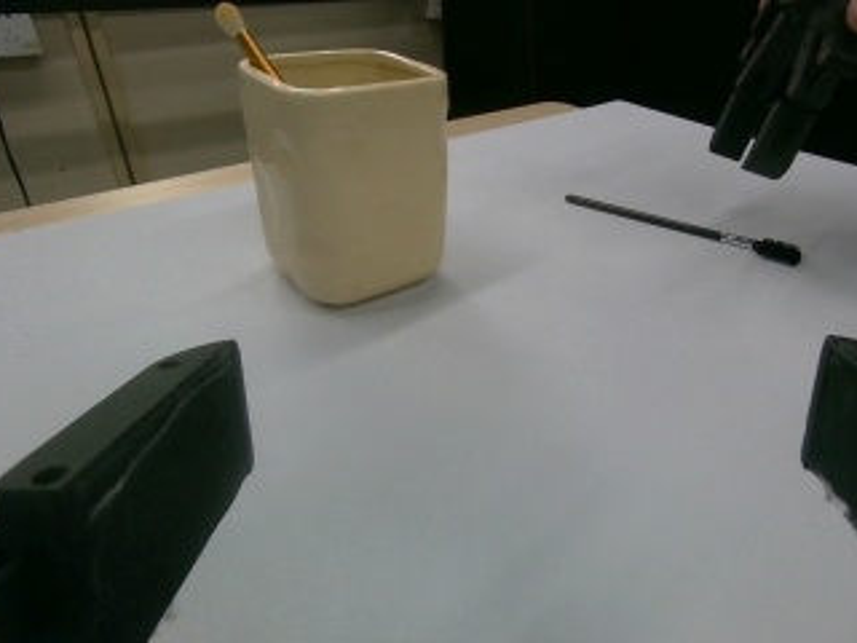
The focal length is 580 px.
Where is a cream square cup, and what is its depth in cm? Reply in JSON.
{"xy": [344, 124], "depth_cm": 24.7}
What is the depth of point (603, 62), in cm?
132.9
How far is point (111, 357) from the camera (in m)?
0.265
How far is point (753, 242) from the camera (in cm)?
38.2
